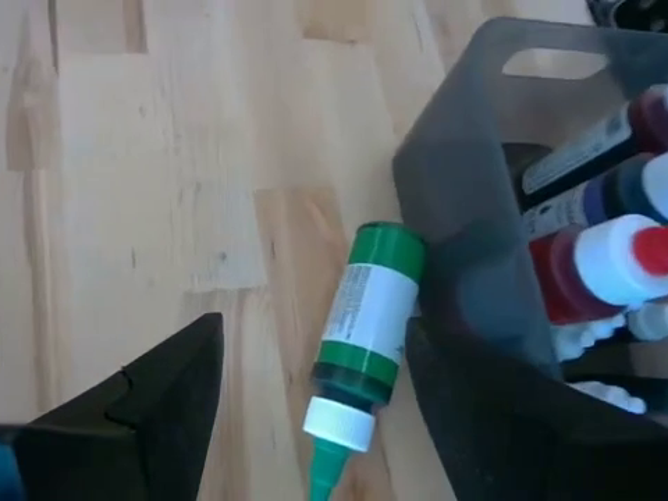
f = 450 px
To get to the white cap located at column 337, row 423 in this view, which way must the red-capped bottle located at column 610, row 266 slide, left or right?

left

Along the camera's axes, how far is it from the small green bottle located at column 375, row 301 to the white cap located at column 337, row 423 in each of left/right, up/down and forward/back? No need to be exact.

left 1 in, down 2 in, back 1 in

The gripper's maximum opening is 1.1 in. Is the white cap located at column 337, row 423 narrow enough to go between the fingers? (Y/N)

Y

